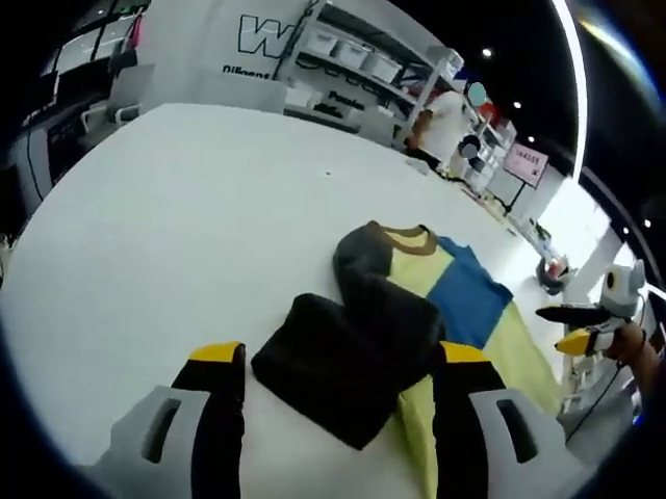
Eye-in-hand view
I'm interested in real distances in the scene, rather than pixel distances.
Operator: Determine the distance from the spot at pixel (186, 148) to the spot at pixel (233, 189).
Robot: 7 inches
Operator: Determine the distance from the spot at pixel (429, 132) to the spot at pixel (293, 427).
Robot: 68 inches
Operator: Determine the distance from the spot at pixel (490, 105) to the spot at pixel (438, 136).
Robot: 129 inches
Operator: Does the camera see the spot at pixel (429, 132) from a shorter distance than the spot at pixel (490, 105)? Answer yes or no.
Robot: Yes
Operator: Depth of the spot at pixel (438, 136) from the viewer?
Robot: 53 inches
Operator: Pick the farther one: the spot at pixel (186, 148) or the spot at pixel (334, 271).
Robot: The spot at pixel (186, 148)
